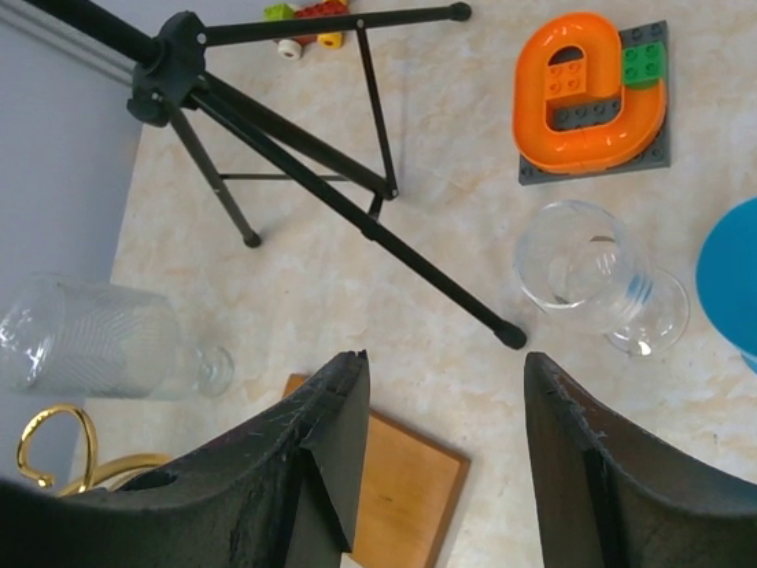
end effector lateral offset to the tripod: left 6.7 inches
